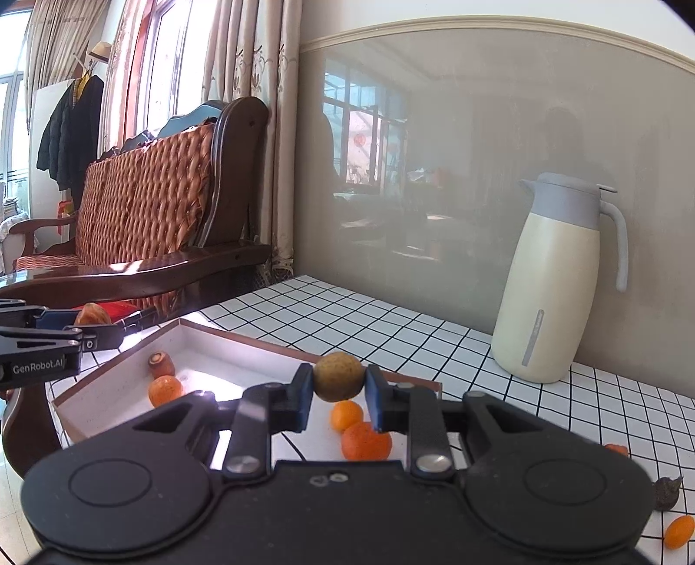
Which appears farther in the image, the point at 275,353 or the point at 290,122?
the point at 290,122

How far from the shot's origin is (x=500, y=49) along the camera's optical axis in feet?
1.252

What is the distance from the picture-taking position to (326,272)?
73.3cm

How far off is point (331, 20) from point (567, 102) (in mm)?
545

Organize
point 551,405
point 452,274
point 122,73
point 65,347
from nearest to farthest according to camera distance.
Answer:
point 65,347, point 551,405, point 452,274, point 122,73

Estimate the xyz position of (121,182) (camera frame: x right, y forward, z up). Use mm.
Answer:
(-828, 971, 428)

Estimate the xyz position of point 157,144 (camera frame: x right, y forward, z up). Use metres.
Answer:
(-0.552, 0.786, 0.456)

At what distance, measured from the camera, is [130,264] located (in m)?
0.506

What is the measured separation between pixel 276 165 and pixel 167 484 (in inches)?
28.48

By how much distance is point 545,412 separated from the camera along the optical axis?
321mm

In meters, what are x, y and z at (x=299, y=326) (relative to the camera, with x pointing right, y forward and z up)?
(-0.063, 0.502, -0.047)

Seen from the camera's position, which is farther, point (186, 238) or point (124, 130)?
point (124, 130)

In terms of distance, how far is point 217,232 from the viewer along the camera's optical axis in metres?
0.646

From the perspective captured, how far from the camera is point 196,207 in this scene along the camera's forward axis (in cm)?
62.8

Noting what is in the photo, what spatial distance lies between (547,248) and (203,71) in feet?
3.124

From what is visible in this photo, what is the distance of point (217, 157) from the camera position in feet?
1.977

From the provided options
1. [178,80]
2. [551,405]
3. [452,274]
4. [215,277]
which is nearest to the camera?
[551,405]

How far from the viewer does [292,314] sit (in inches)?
21.29

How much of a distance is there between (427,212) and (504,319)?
247 millimetres

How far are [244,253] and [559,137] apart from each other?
0.636m

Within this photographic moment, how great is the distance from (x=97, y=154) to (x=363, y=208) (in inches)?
78.74

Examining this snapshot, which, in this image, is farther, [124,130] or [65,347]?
[124,130]

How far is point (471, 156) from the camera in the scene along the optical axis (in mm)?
481
